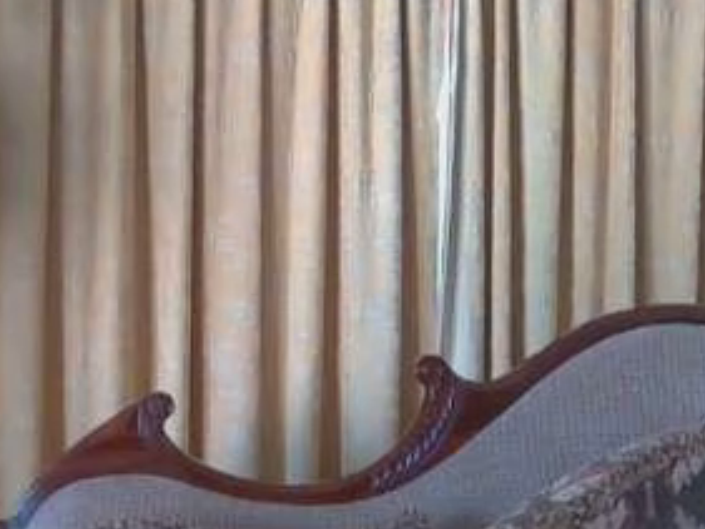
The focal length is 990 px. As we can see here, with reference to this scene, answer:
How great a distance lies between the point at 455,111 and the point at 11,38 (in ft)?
3.741

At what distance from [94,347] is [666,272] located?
4.949ft

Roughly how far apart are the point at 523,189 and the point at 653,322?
67.5 cm

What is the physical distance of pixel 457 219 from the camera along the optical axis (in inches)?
102.27

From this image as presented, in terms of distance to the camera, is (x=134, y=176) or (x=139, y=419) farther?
(x=134, y=176)

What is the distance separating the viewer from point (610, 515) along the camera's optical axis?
1.786 metres

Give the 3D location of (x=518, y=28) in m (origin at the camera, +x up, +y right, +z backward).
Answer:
(0.604, 0.418, -2.685)

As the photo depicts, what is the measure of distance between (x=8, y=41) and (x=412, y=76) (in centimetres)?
102.6

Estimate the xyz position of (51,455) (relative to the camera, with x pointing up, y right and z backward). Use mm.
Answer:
(-486, -767, -2426)

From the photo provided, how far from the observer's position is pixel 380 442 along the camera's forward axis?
2.504m

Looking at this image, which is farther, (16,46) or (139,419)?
(16,46)

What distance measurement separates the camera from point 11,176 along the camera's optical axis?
243.8cm

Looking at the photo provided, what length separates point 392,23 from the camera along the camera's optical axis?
259.8 cm

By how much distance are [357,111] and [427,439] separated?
932mm

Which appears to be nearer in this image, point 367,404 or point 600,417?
point 600,417

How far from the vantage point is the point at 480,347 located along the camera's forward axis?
259.8 cm

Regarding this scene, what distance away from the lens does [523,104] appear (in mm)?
2678

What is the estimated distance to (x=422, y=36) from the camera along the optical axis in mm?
2613

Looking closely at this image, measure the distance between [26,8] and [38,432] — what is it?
1075 mm

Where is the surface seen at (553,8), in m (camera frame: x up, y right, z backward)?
(0.657, 0.509, -2.707)

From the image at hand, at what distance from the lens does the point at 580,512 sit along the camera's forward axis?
179.0cm
